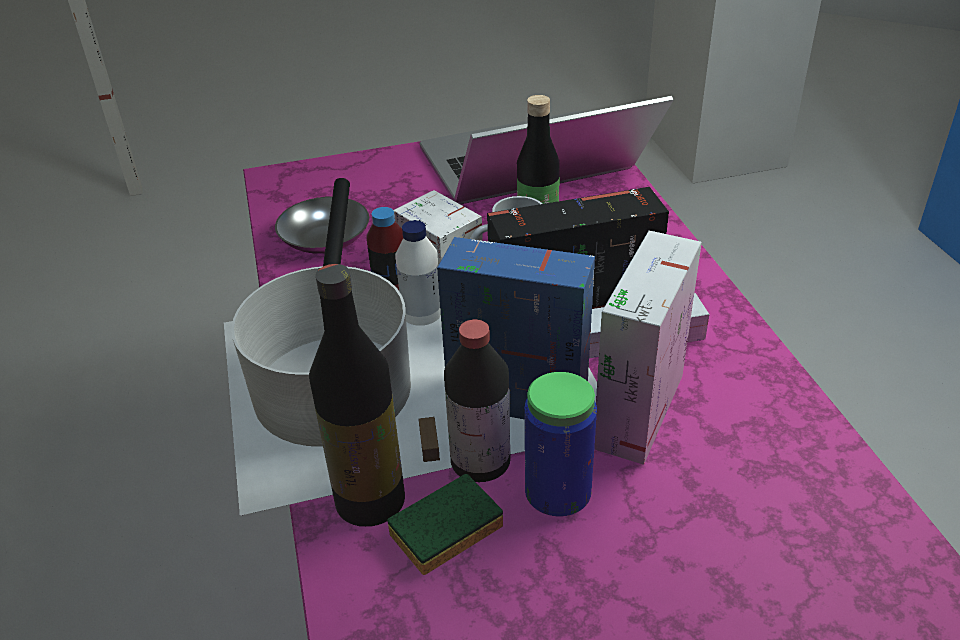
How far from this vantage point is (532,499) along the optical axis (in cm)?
95.8

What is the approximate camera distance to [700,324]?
3.788 feet

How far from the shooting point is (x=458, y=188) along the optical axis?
1.40 m

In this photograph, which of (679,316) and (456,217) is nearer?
(679,316)

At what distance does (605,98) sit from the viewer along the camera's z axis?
131.50 inches

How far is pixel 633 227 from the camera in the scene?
3.683ft

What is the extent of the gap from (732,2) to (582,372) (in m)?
1.84

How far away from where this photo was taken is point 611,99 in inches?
131.18

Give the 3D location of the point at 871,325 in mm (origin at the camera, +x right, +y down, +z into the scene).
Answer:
(984, 14, 2290)

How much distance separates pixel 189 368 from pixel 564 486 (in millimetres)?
1550

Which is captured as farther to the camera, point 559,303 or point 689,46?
point 689,46

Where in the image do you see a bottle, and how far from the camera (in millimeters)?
(384,244), 1220 millimeters

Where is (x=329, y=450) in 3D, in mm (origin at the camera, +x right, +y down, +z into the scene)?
(-149, 129, 899)

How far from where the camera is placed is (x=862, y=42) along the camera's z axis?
3.66m

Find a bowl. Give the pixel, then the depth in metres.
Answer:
(313, 222), 1.410 metres

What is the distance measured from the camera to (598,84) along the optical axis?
3.44 m

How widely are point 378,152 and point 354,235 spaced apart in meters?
0.27

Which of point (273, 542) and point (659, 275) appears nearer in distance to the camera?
point (659, 275)

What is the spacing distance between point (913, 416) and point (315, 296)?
1.50 meters
